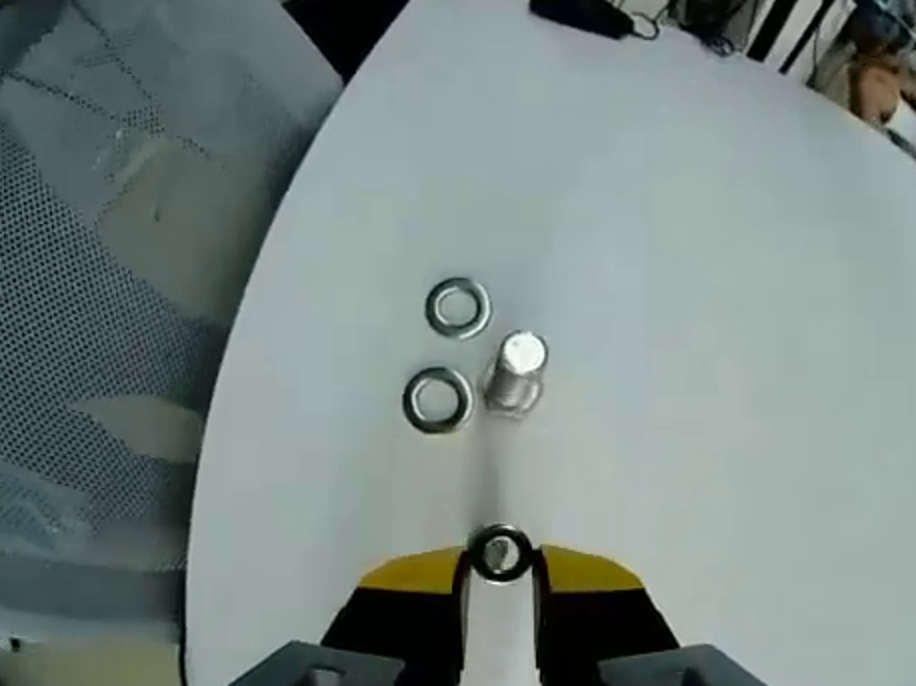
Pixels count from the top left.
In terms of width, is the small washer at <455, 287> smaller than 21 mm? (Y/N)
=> N.
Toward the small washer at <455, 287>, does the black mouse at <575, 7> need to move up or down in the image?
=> down
